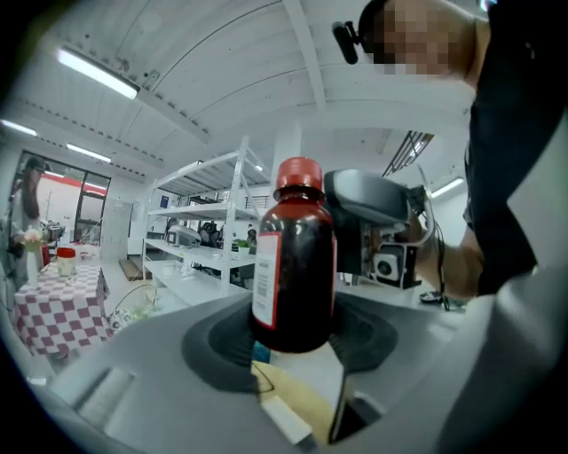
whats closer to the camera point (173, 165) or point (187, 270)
point (187, 270)
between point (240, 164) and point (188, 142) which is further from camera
point (188, 142)
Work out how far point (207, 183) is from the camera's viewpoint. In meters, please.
about 1.57 meters
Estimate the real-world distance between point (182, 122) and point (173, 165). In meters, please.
about 1.65 meters
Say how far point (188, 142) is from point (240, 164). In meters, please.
about 2.29 meters
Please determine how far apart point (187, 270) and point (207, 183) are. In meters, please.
about 1.32 meters
